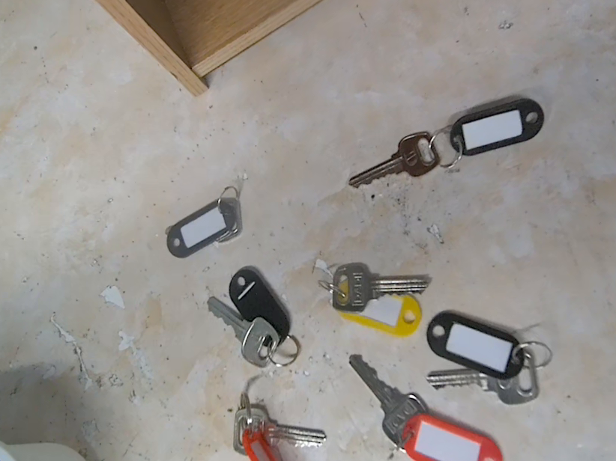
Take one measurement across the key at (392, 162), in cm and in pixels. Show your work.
True size ≈ 4.7 cm
Edges: (354, 175), (434, 148)
Size in the image = √((434 - 354)² + (175 - 148)²) = 84 px
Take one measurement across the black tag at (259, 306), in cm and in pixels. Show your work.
True size ≈ 4.8 cm
Edges: (235, 273), (283, 339)
Size in the image = √((283 - 235)² + (339 - 273)²) = 82 px
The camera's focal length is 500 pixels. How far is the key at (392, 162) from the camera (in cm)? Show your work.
Distance from the camera = focal length × true size / size in the image = 500 × 4.7 / 84 = 28.0 cm
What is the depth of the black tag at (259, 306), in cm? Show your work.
Distance from the camera = focal length × true size / size in the image = 500 × 4.8 / 82 = 29.3 cm
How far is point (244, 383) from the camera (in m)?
0.292
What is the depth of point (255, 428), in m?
0.283
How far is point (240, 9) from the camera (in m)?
0.332
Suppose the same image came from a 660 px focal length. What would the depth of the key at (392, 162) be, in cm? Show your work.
Distance from the camera = focal length × true size / size in the image = 660 × 4.7 / 84 = 36.9 cm
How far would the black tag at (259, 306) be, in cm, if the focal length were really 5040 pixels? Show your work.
Distance from the camera = focal length × true size / size in the image = 5040 × 4.8 / 82 = 295.0 cm
